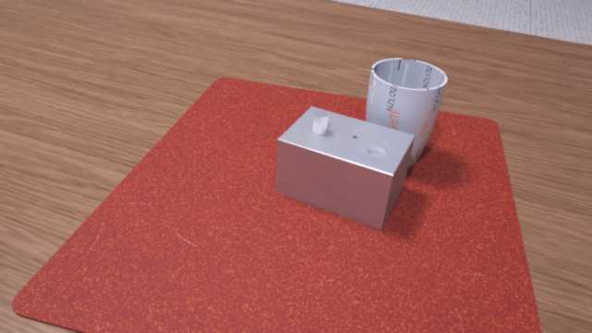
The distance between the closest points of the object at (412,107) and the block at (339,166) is 1.4 cm.
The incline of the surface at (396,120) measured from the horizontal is 87°.
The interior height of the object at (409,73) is 8.7 cm.
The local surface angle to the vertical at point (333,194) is 0°.
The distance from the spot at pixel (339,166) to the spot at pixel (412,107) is 9.4 cm.
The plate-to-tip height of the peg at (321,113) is 1.7 cm.
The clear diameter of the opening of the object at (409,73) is 6.6 cm.
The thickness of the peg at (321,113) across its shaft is 1.2 cm.
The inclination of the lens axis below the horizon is 35°.
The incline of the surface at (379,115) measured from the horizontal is 87°.
